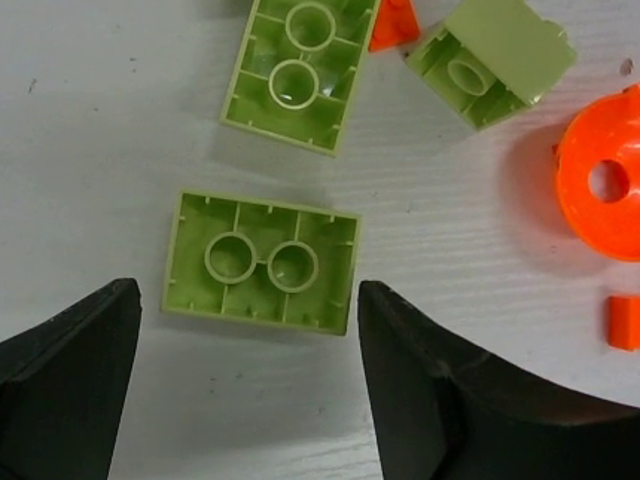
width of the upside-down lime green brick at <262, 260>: 0.030 m
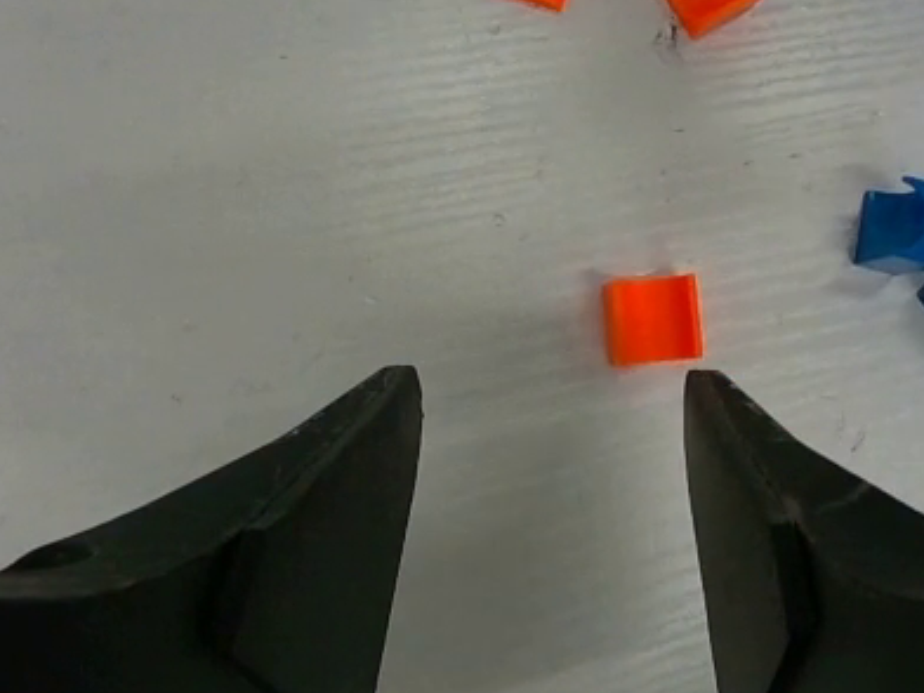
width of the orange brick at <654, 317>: 0.019 m
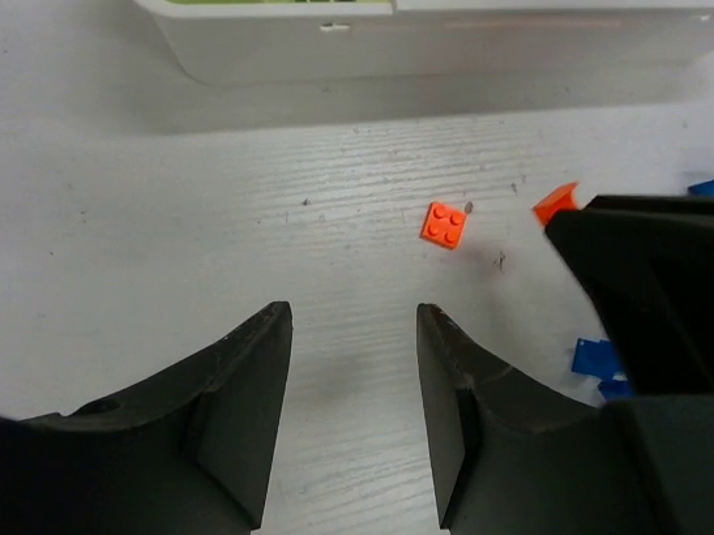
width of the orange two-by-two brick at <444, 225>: 0.016 m
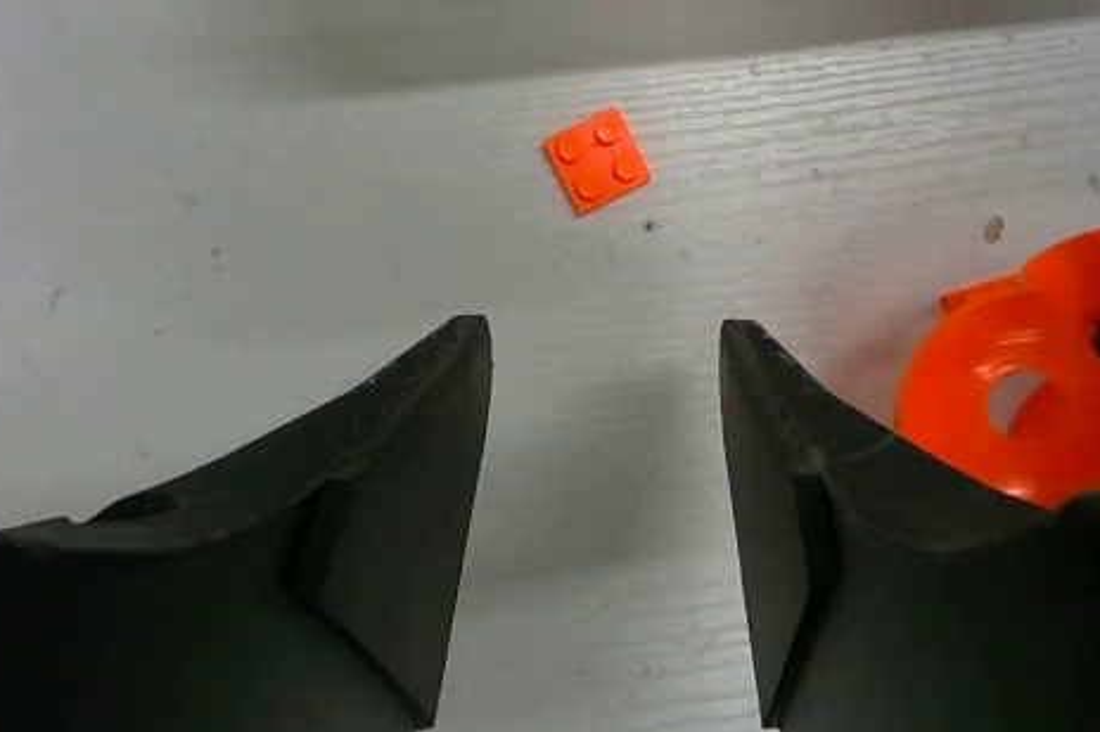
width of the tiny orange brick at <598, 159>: 0.017 m
